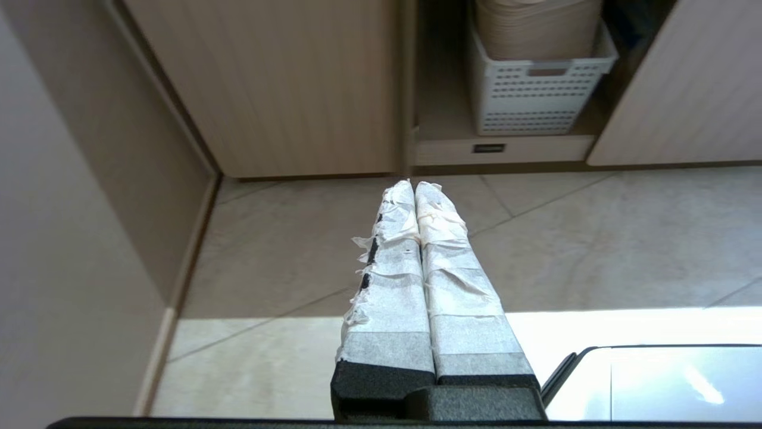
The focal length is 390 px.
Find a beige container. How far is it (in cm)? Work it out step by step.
Location: (538, 30)
Opposite edges: (477, 30), (595, 30)
Span in pixels = 595 − 477 = 118 px
Actual span ≈ 22.6 cm
Depth = focal length × actual span / span in pixels = 390 × 22.6 / 118 = 74.7 cm
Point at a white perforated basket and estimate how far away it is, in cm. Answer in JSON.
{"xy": [530, 94], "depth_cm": 80.5}
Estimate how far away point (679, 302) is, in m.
0.737
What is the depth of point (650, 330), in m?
0.711
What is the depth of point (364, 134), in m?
0.808
